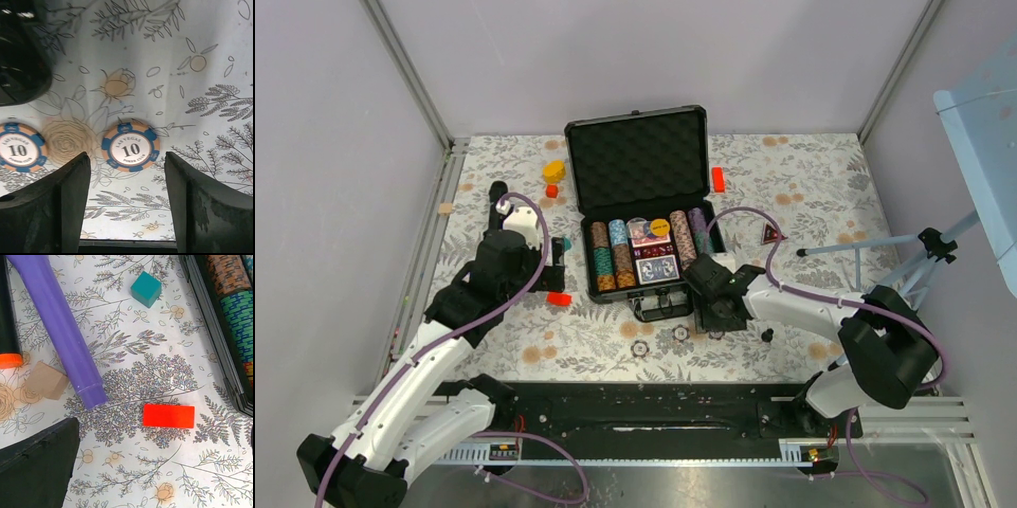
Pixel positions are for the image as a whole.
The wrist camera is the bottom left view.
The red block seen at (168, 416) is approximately 1.0 inches in width.
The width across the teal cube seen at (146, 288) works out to 1.2 inches.
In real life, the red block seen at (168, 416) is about 2.2 inches long.
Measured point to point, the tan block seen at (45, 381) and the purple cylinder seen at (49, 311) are 2.9 inches apart.
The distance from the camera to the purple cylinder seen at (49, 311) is 11.8 inches.
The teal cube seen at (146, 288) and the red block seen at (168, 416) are 5.5 inches apart.
